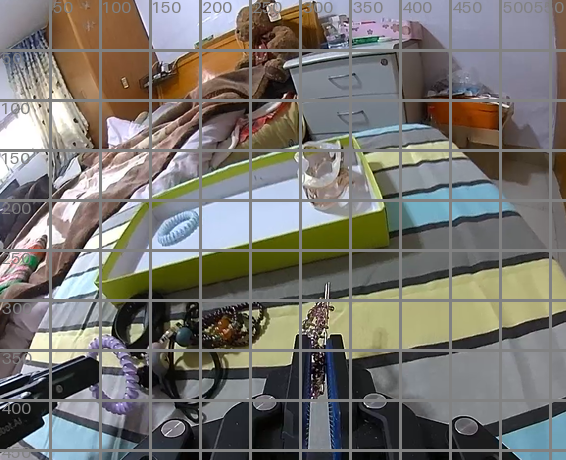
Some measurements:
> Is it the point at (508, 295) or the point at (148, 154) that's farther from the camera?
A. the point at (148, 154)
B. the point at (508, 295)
A
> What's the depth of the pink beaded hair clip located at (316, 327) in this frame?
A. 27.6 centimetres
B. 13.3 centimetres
B
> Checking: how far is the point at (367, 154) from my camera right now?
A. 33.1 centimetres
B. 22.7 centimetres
A
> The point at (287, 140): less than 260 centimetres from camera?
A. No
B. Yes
B
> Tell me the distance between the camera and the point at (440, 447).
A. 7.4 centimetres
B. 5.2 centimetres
B
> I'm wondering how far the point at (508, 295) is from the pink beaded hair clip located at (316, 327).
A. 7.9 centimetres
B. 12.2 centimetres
B
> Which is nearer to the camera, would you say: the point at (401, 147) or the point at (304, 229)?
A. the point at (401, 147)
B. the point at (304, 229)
B
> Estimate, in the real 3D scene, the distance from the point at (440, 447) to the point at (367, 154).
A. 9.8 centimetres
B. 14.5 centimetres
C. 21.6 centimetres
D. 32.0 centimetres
D
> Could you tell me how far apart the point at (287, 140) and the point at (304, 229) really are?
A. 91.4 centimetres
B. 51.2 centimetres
A
